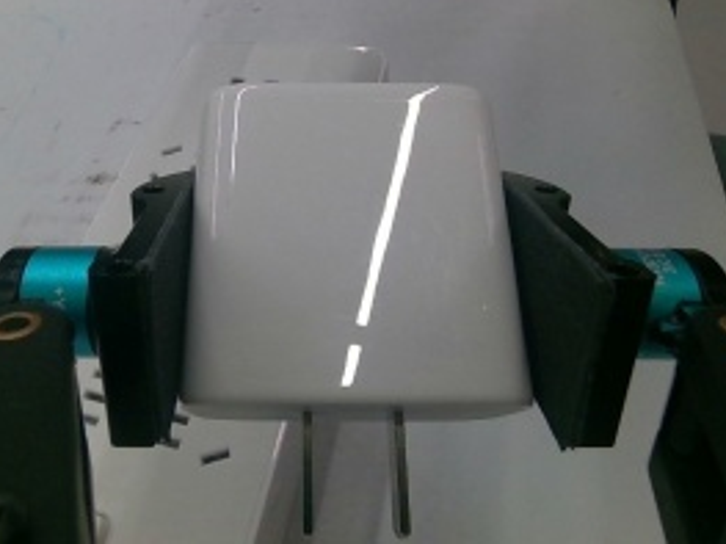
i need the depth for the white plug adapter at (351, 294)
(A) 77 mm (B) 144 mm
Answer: A
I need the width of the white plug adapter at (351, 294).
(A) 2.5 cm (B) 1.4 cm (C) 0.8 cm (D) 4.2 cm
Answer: D
